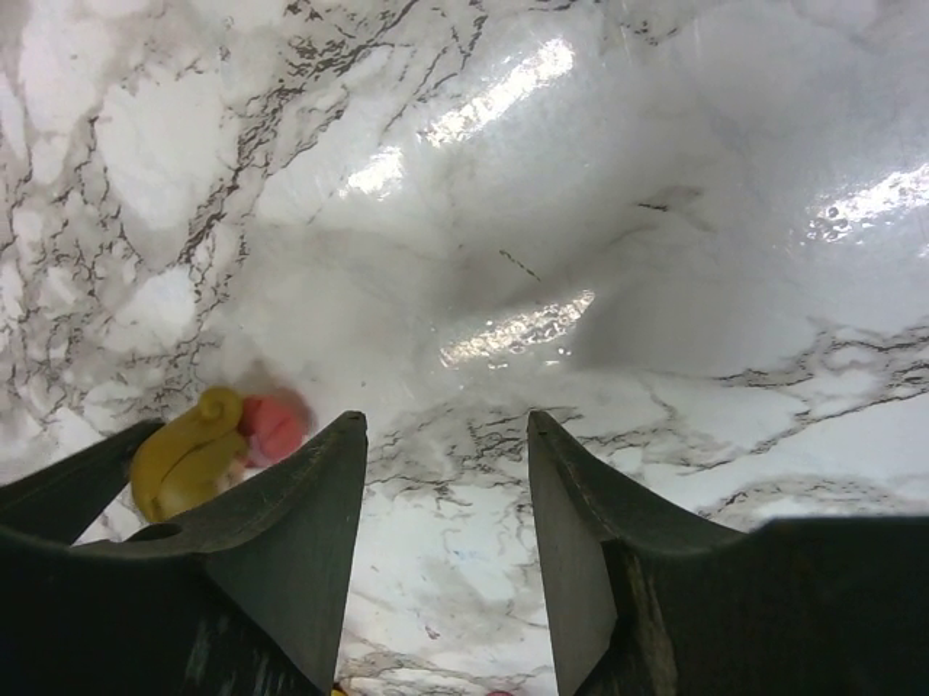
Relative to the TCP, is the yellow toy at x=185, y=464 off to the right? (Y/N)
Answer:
N
